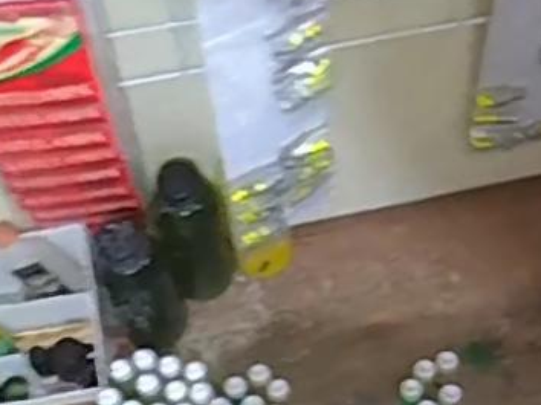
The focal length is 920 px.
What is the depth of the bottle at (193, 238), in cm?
88.3
